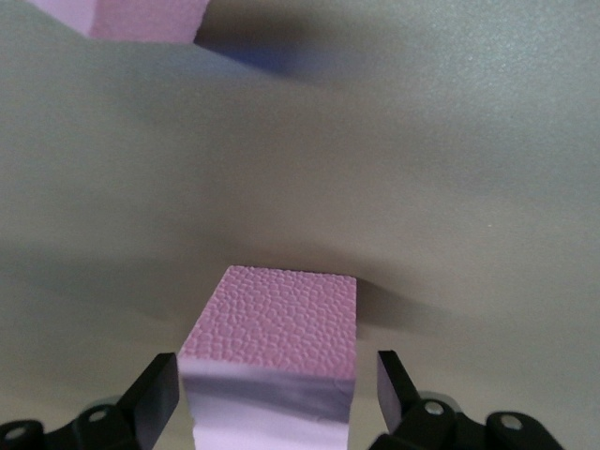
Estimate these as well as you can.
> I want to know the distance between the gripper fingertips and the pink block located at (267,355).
~0.043 meters
